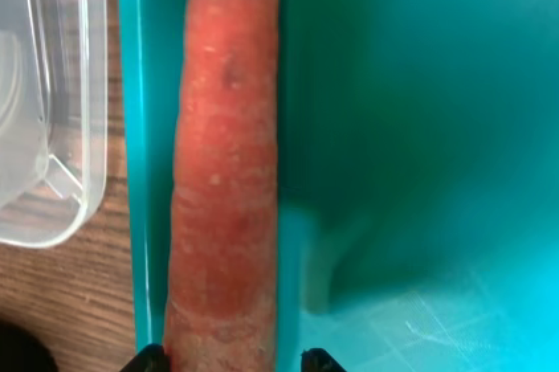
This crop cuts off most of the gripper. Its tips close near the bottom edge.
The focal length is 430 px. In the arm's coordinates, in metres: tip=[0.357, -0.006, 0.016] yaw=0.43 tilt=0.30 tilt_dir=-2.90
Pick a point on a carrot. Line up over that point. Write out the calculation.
Carrot: pixel (223, 273)
Going straight down, the gripper lands at: (233, 366)
Offset right in the picture ≈ 0.000 m
Offset up in the picture ≈ 0.025 m
Picture right, in the arm's axes = (cos(yaw), sin(yaw)) = (cos(0.43), sin(0.43)) = (0.909, 0.417)
Picture up, in the arm's axes = (-sin(yaw), cos(yaw)) = (-0.417, 0.909)
Move = offset right · picture right + offset up · picture up = 0.000 · (0.909, 0.417) + 0.025 · (-0.417, 0.909) = (-0.010, 0.023) m
Target = tip + move = (0.357, -0.006) + (-0.010, 0.023) = (0.347, 0.017) m
Length of the move = √((-0.010)² + 0.023²) = 0.025 m
Lined up already (within 0.02 m)? 0.025 ≥ 0.02, so no
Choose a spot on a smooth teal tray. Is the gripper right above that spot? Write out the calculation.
Smooth teal tray: pixel (469, 81)
Going straight down, the gripper lands at: (233, 366)
Offset right in the picture ≈ 0.039 m
Offset up in the picture ≈ 0.060 m
Picture right, in the arm's axes = (cos(yaw), sin(yaw)) = (cos(0.43), sin(0.43)) = (0.909, 0.417)
Picture up, in the arm's axes = (-sin(yaw), cos(yaw)) = (-0.417, 0.909)
Move = offset right · picture right + offset up · picture up = 0.039 · (0.909, 0.417) + 0.060 · (-0.417, 0.909) = (0.010, 0.071) m
Target = tip + move = (0.357, -0.006) + (0.010, 0.071) = (0.367, 0.065) m
Length of the move = √(0.010² + 0.071²) = 0.072 m
Lined up (within 0.02 m)? 0.072 ≥ 0.02, so no
